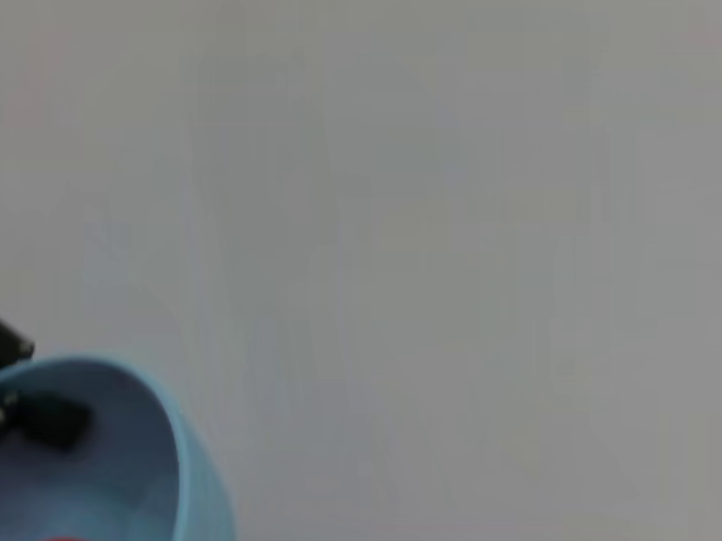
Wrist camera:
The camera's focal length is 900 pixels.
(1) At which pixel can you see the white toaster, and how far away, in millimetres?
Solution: There isn't a white toaster in this view.
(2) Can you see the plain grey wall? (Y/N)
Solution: Y
